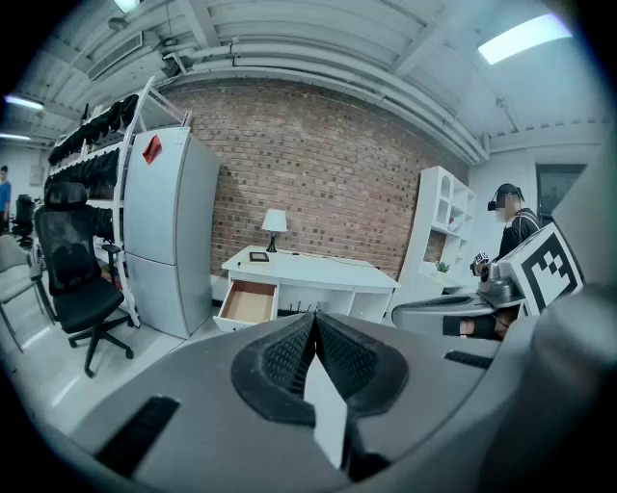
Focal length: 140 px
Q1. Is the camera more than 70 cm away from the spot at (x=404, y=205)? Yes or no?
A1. Yes

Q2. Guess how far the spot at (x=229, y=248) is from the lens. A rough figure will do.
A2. 134 cm

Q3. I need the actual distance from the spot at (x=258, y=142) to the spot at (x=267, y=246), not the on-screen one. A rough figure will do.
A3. 102 cm

